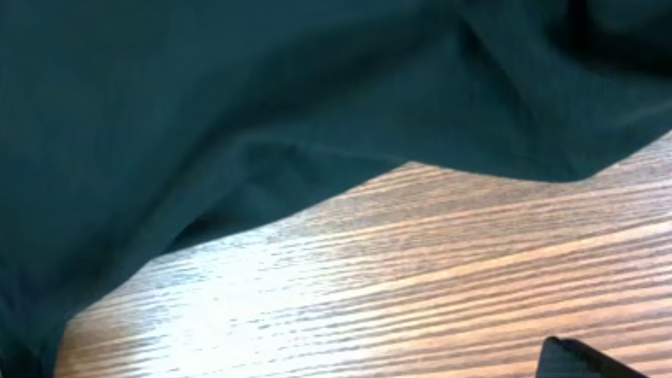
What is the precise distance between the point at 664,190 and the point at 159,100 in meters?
0.188

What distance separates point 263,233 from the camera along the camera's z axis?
237mm

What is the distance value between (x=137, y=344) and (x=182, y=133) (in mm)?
119

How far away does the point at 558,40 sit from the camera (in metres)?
0.164

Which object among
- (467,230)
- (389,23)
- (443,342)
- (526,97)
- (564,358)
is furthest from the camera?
(443,342)

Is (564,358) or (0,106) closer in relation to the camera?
(564,358)

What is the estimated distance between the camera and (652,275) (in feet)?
0.722

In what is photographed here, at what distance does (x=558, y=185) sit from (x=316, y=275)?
101 millimetres

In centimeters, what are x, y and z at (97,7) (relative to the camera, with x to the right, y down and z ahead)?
(-9.2, -7.0, 20.5)

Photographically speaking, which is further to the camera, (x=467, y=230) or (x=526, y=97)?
(x=467, y=230)

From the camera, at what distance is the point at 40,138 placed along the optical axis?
23.3 cm

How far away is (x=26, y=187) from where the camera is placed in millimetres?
245

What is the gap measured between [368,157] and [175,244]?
9.5 centimetres

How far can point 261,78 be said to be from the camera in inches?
8.18

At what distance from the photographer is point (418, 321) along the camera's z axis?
9.62 inches

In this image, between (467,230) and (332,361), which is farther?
(332,361)

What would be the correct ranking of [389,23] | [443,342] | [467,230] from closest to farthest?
1. [389,23]
2. [467,230]
3. [443,342]

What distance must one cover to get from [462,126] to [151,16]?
12.1cm

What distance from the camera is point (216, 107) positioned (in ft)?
0.706

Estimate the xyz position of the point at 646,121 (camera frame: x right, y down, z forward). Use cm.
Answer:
(8.9, -2.0, 16.9)

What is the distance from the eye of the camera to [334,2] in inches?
7.58

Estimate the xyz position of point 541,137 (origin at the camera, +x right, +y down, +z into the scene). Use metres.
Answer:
(0.063, -0.016, 0.179)

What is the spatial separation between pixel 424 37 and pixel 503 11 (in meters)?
0.031
